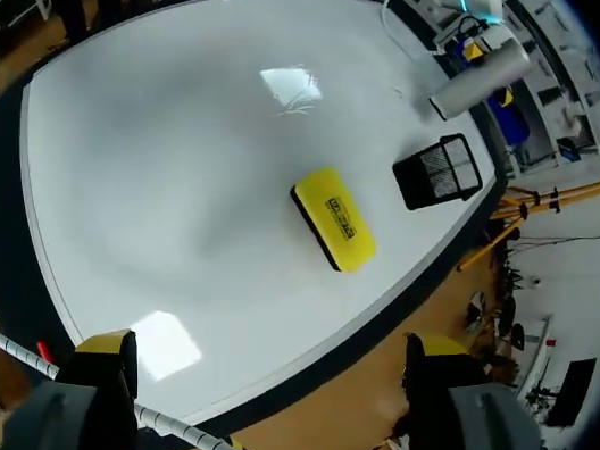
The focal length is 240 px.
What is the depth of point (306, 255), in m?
0.257
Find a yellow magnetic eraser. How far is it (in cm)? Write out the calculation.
Pixel: (327, 207)
Opposite edges: (309, 174), (361, 265)
Span in pixels = √((361 - 309)² + (265 - 174)²) = 105 px
Real span ≈ 11.1 cm
Distance from the camera = focal length · real span / span in pixels = 240 · 11.1 / 105 = 25.4 cm
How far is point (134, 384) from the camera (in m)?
0.068
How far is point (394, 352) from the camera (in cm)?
116.3
